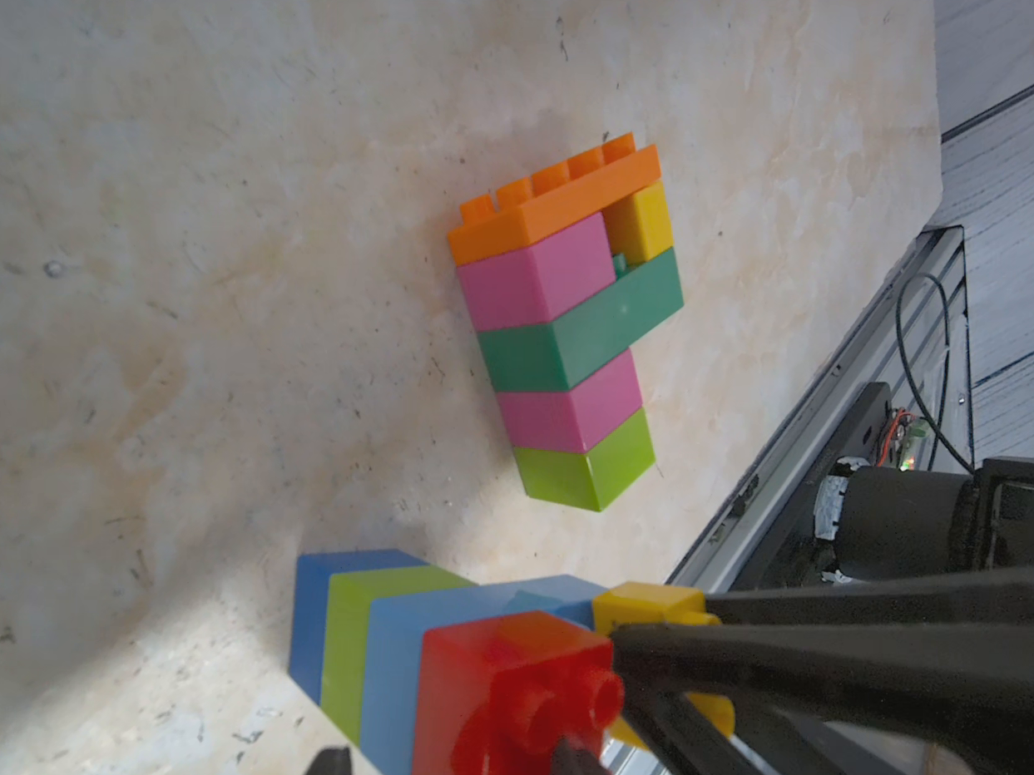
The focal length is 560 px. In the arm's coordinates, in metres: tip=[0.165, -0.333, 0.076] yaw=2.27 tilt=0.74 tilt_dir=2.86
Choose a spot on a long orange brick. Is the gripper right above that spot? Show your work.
Long orange brick: pixel (608, 172)
Spot straight below the gripper: (436, 766)
Error right in the picture ≈ 0.078 m
Error up in the picture ≈ 0.115 m
Picture right, in the arm's axes = (cos(yaw), sin(yaw)) = (cos(2.27), sin(2.27)) = (-0.644, 0.765)
Picture up, in the arm's axes = (-sin(yaw), cos(yaw)) = (-0.765, -0.644)
Move = error right × picture right + error up × picture up = 0.078 × (-0.644, 0.765) + 0.115 × (-0.765, -0.644) = (-0.138, -0.014) m
Goal = tip + move = (0.165, -0.333) + (-0.138, -0.014) = (0.027, -0.347) m
Length of the move = √((-0.138)² + (-0.014)²) = 0.139 m
Lined up (within 0.02 m)? 0.139 ≥ 0.02, so no
